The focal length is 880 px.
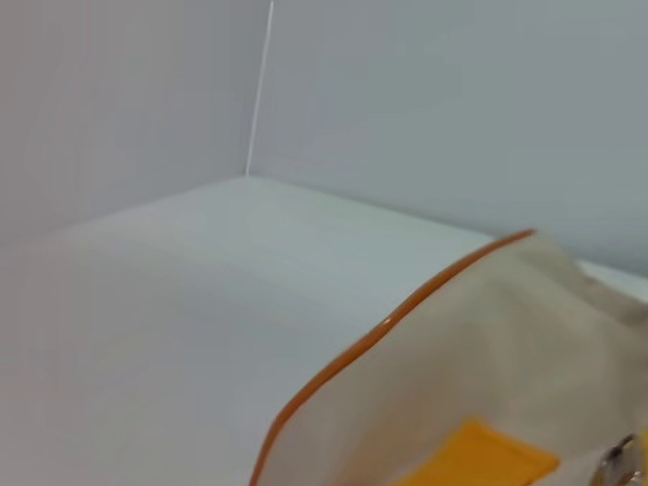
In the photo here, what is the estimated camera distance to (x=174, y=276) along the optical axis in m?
0.576

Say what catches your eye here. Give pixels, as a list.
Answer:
- small silver zipper (619, 469)

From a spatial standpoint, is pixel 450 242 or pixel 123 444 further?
pixel 450 242

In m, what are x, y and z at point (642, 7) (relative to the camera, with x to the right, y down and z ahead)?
(0.269, -0.198, 0.733)

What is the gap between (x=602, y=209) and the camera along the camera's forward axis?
0.774 metres

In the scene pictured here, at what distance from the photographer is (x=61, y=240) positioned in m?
0.607

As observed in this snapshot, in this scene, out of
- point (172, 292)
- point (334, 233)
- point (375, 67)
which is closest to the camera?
point (172, 292)

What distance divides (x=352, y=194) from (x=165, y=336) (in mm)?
396

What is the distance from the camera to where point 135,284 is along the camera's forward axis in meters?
0.554

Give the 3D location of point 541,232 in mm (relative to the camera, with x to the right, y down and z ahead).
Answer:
(198, -10, 796)

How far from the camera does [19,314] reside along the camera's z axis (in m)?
0.485

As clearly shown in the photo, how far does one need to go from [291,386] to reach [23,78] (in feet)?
0.864

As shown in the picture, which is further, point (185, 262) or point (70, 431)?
point (185, 262)

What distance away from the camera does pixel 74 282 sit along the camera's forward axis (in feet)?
1.766

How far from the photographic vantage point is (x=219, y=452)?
38.5 centimetres

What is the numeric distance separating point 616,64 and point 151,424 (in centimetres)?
53.4

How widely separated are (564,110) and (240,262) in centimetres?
33.5

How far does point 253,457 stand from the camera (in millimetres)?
385
